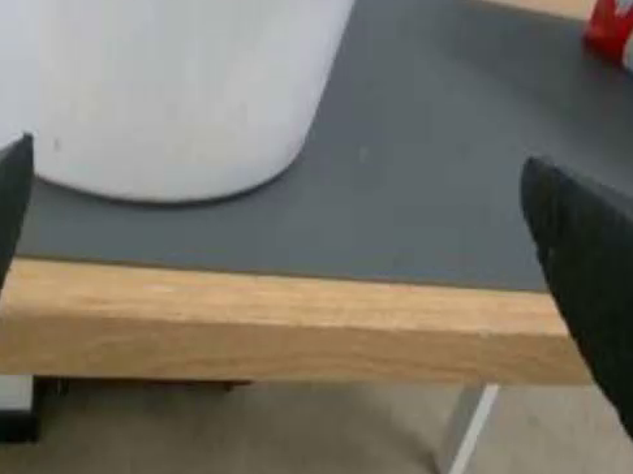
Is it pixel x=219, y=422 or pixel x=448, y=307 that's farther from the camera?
pixel x=219, y=422
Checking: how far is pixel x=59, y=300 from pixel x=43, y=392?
about 1.055 metres
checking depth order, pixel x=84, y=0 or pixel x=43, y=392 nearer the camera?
pixel x=84, y=0
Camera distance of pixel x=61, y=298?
about 0.230 metres
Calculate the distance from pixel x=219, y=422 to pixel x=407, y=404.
about 0.432 metres
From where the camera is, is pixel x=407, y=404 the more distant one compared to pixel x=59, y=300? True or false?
true
